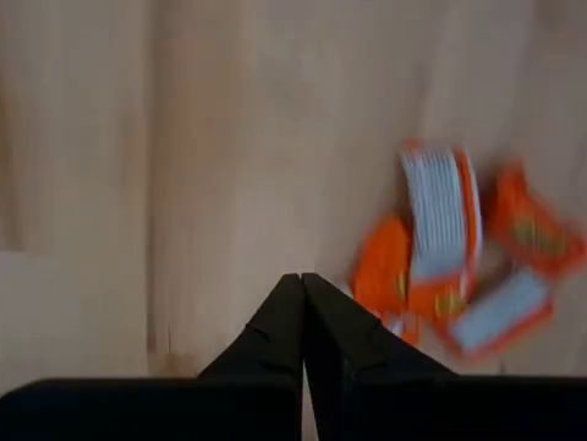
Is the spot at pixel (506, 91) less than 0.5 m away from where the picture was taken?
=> Yes
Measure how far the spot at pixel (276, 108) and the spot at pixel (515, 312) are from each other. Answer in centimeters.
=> 17.7 cm
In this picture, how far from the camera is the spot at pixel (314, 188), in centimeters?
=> 21.2 cm
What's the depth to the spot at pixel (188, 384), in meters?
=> 0.035 m
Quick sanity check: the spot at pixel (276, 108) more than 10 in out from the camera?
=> No
